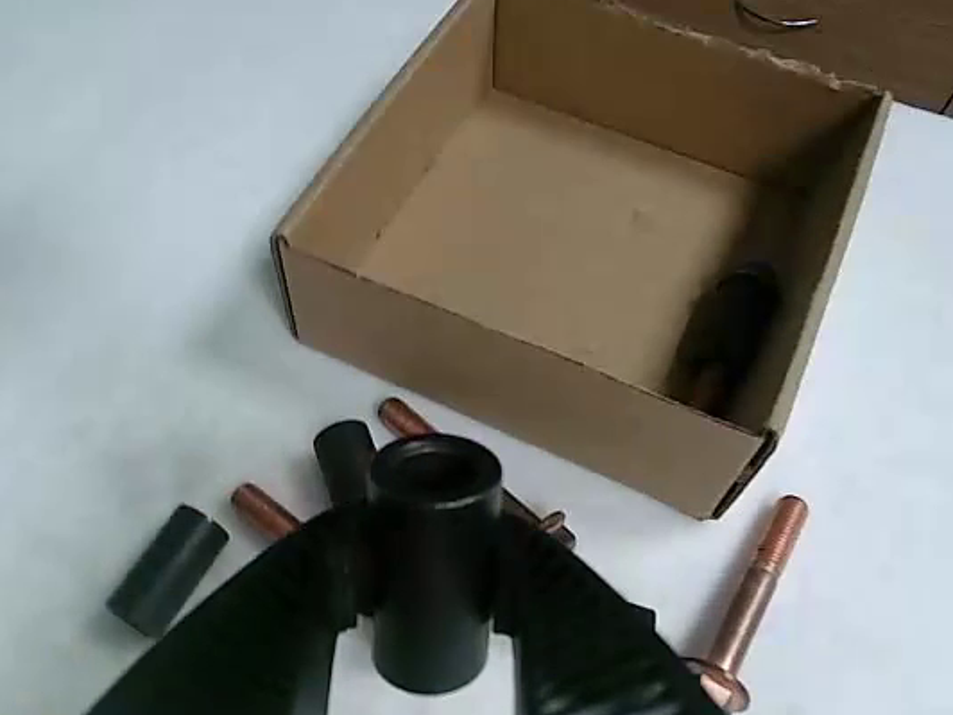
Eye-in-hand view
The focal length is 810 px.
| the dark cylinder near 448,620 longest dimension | 4.3 cm. |
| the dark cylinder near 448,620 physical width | 1.9 cm. |
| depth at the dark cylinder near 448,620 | 12.7 cm. |
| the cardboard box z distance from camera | 30.2 cm. |
